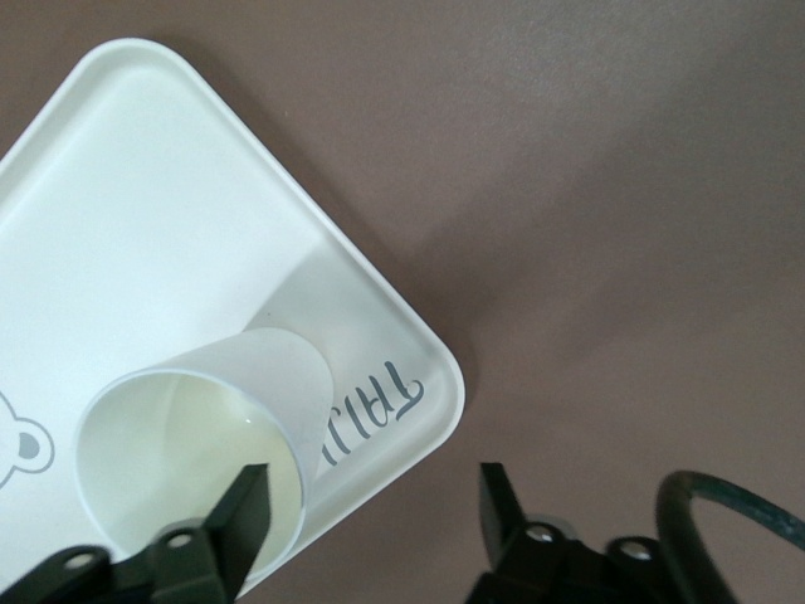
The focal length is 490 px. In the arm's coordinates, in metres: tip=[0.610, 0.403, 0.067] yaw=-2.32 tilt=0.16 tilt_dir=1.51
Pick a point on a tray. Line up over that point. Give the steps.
Tray: pixel (150, 225)
Going straight down, the gripper lands at: (397, 403)
Offset right in the image ≈ -0.110 m
Offset up in the image ≈ 0.082 m
Image right, in the arm's axes = (cos(yaw), sin(yaw)) = (cos(-2.32), sin(-2.32)) = (-0.681, -0.732)
Image up, in the arm's axes = (-sin(yaw), cos(yaw)) = (0.732, -0.681)
Move = offset right · image right + offset up · image up = -0.110 · (-0.681, -0.732) + 0.082 · (0.732, -0.681) = (0.135, 0.025) m
New position = tip + move = (0.610, 0.403) + (0.135, 0.025) = (0.745, 0.428) m
Distance to move = √(0.135² + 0.025²) = 0.137 m
Already lined up (within 0.02 m)? 0.137 ≥ 0.02, so no
